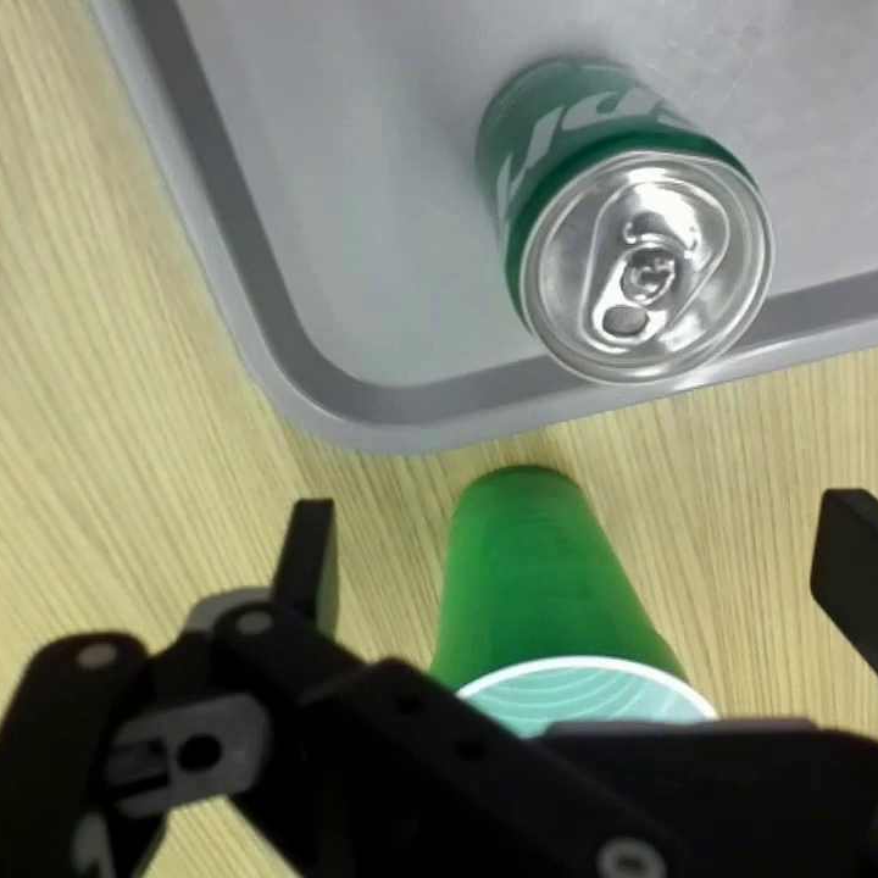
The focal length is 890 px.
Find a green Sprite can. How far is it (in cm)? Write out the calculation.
Location: (637, 245)
Edges: (501, 249), (750, 179)
Span in the image = sqrt((750 - 501)^2 + (249 - 179)^2) = 259 px
Real span: about 5.2 cm
Depth = focal length * real span / span in the image = 890 * 5.2 / 259 = 17.9 cm
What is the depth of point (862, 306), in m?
0.295
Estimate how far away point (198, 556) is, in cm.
36.5
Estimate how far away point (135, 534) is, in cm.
35.9
